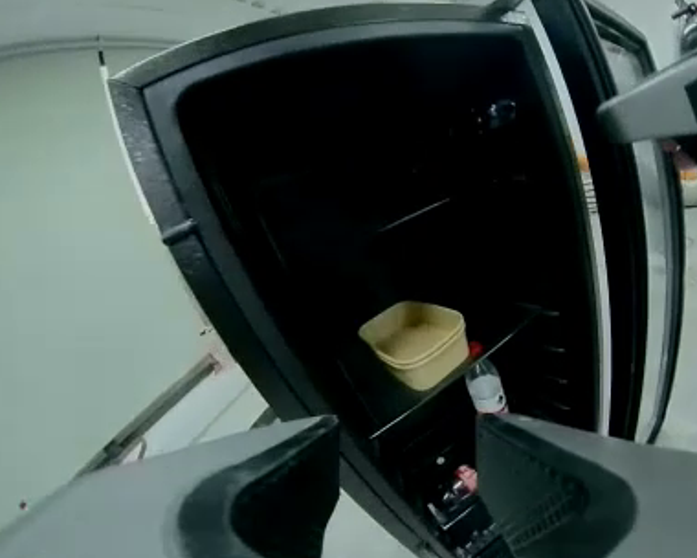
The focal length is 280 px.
Operator: Guess how far the spot at column 178, row 235 is from the lens. Answer in cm.
Robot: The distance from the camera to the spot at column 178, row 235 comes out to 15.3 cm.
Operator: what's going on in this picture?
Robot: a gripper is facing an open, dark fridge-like cabinet with a tub on a shelf and a bottle nearby.
Operator: Find the distance between the spot at column 171, row 290 and the spot near column 486, row 384. Answer in cm.
Robot: The estimated distance from the spot near column 486, row 384 to the spot at column 171, row 290 is 171.1 cm.
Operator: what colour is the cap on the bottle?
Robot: the cap is red.
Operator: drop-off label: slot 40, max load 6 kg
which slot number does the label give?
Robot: the label says slot 40.
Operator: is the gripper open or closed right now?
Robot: the gripper is open.
